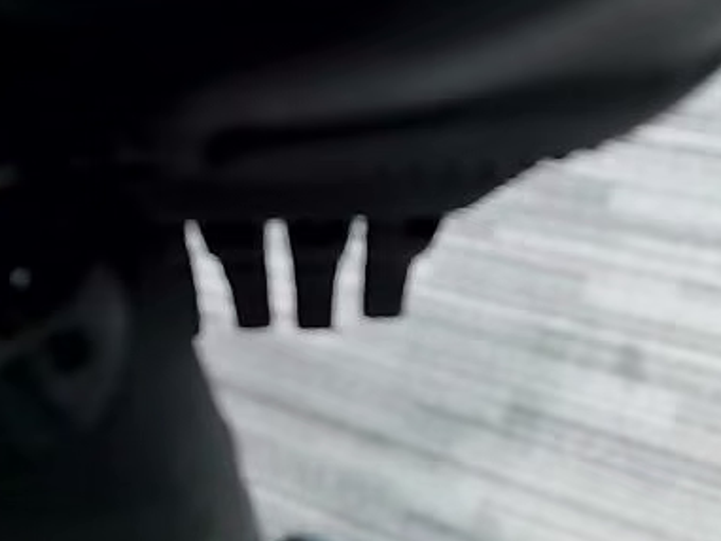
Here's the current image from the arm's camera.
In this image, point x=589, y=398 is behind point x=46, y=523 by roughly 48.0 cm.
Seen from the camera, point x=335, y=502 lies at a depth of 54.0 cm.
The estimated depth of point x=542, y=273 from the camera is 60.9 cm.
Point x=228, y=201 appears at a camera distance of 6.1 cm.
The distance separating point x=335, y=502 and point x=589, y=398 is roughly 26.4 cm.
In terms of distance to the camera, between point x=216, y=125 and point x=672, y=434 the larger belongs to point x=672, y=434.
